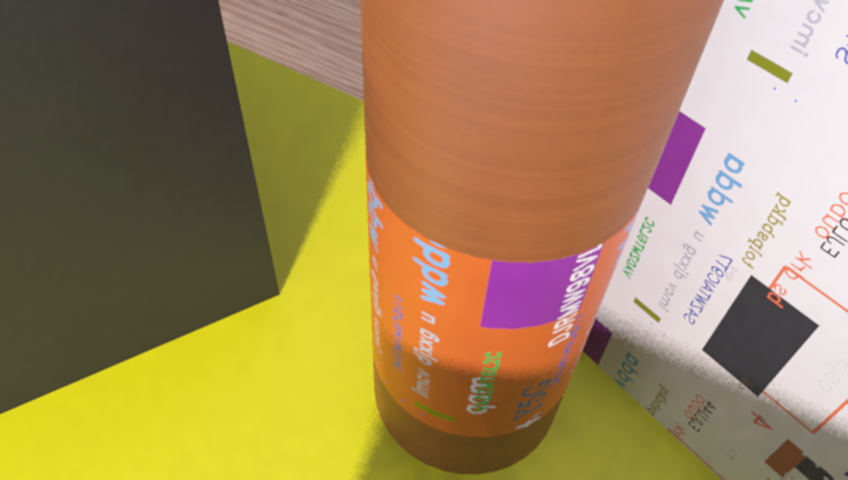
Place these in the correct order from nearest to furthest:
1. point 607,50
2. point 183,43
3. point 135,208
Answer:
point 607,50, point 183,43, point 135,208

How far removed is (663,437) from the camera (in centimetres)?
33.3

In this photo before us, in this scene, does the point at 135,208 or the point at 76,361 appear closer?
the point at 135,208

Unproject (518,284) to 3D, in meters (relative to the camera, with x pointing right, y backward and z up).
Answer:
(0.027, -0.206, -0.013)

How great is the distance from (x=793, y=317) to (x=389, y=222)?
0.465 ft

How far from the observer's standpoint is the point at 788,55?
0.199 m

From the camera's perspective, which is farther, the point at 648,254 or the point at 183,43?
the point at 648,254

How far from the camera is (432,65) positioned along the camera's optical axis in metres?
0.157

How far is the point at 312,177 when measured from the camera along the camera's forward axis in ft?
1.405

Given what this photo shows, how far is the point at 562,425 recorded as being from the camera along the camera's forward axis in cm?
33.5

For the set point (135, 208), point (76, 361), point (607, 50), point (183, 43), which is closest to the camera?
point (607, 50)

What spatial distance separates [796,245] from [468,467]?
6.37 inches

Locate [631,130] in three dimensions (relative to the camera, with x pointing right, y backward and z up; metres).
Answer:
(0.048, -0.167, 0.025)

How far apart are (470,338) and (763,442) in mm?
141

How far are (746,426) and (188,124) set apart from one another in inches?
9.78

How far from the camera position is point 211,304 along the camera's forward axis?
0.351 metres

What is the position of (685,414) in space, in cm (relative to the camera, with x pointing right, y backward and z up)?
(11.5, -31.7, -7.7)

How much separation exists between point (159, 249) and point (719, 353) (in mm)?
233

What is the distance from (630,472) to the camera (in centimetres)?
32.2

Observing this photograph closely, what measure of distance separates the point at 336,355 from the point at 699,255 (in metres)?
0.177

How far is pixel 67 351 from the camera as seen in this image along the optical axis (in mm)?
322

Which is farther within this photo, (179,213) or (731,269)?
(179,213)

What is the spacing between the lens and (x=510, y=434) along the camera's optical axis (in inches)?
11.44
